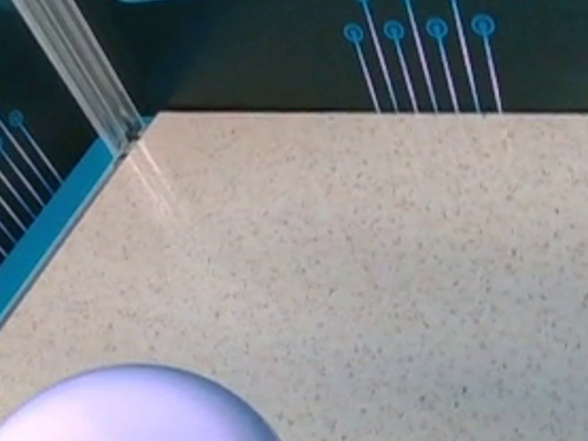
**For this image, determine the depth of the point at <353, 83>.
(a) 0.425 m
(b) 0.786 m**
b

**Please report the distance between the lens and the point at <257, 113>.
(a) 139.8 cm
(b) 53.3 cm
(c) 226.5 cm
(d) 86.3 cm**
d

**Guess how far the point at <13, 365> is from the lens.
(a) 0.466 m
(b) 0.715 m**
b

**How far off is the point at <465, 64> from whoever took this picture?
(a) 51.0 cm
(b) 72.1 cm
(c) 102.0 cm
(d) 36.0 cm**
b

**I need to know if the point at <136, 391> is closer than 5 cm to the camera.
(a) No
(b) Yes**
a

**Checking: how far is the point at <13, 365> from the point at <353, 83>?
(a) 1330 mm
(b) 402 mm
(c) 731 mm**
b

